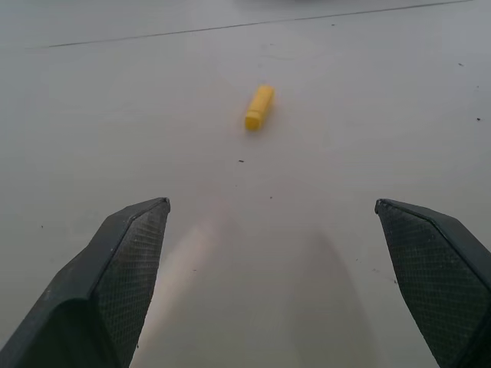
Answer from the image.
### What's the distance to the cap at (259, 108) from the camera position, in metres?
I'd say 0.168 metres.

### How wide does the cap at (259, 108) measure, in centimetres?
Around 1.0 centimetres, I'd say.

